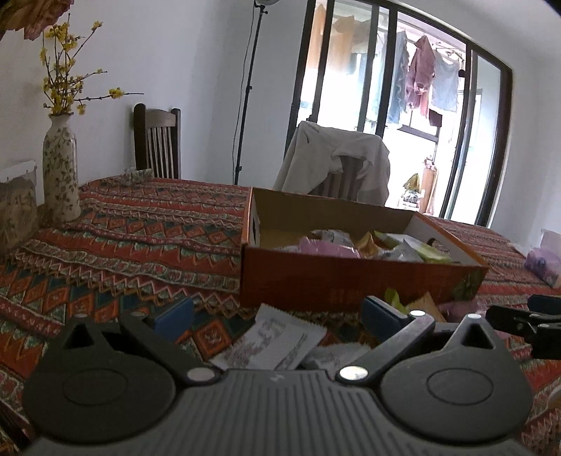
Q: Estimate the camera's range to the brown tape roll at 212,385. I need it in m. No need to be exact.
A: Not in view
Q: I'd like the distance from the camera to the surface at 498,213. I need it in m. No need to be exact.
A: 2.10 meters
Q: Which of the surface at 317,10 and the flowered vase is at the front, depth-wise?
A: The flowered vase
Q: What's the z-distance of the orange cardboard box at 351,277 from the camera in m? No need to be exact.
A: 0.25 meters
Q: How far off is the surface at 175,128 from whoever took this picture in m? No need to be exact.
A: 1.05 meters
